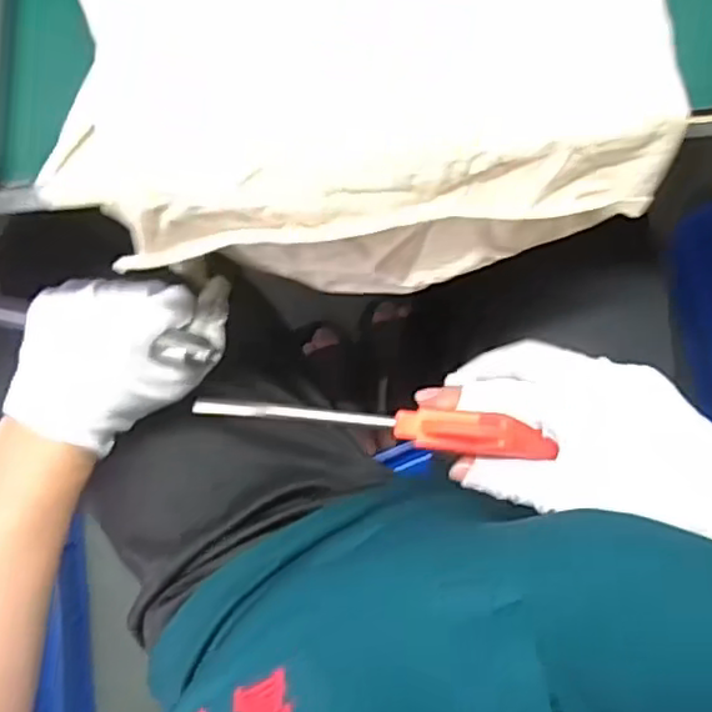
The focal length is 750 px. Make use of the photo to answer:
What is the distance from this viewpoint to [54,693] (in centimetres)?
50.1

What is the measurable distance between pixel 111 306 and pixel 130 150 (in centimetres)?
11.3

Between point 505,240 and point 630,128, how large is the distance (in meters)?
0.083

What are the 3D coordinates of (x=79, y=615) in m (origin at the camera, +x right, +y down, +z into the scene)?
(-0.174, 0.165, 0.521)

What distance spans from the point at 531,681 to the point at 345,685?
0.054 meters

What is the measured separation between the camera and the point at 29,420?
1.398ft

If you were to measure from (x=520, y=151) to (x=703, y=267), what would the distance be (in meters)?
0.587

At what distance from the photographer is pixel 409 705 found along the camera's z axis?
212mm

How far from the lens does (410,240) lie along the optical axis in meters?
0.367

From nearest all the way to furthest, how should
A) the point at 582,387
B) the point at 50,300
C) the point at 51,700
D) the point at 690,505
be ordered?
the point at 690,505 < the point at 582,387 < the point at 50,300 < the point at 51,700

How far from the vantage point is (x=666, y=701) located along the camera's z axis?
19.9 cm

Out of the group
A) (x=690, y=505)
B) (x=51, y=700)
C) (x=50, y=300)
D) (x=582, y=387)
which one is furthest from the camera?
(x=51, y=700)

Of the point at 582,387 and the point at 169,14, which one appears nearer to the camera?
the point at 169,14

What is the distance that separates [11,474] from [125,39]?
0.221 m

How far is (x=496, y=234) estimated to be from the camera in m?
0.361

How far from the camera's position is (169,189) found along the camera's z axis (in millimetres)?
323

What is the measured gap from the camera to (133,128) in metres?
0.318

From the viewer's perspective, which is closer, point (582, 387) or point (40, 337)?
point (582, 387)

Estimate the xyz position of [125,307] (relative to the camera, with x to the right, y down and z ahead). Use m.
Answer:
(-0.117, -0.026, 0.408)

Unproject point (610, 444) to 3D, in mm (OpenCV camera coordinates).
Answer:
(116, 40, 332)

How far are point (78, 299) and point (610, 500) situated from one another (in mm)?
290

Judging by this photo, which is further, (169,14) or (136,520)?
(136,520)

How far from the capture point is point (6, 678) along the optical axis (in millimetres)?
365
